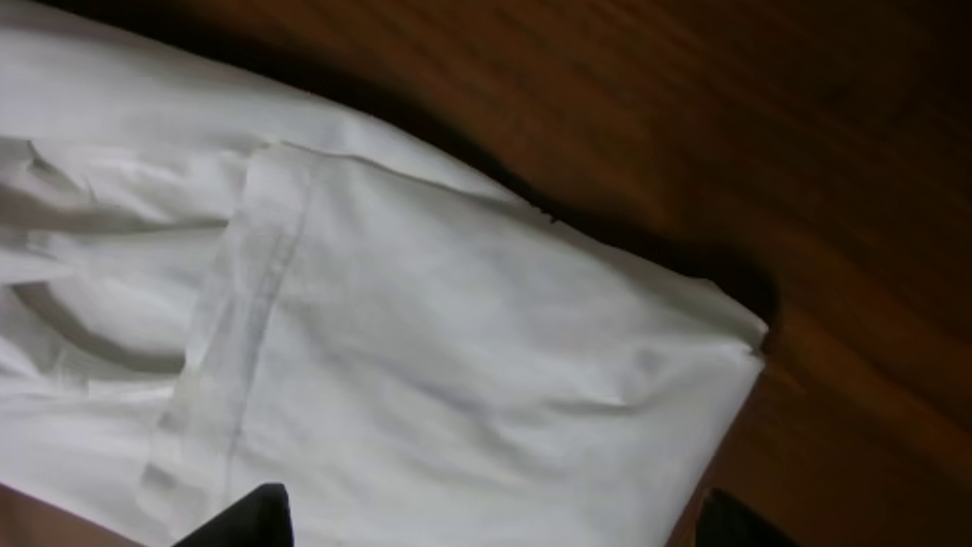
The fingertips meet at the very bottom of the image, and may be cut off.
Determine if the end effector, advanced 0.1 m along its pointing direction, would still be short of the white cloth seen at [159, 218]. (yes/no)
yes
how much left or right till im lined up with the white cloth
Report lengths in m. Use a full sentence.
The horizontal offset in the image from the tool tip to the white cloth is 0.13 m to the left.
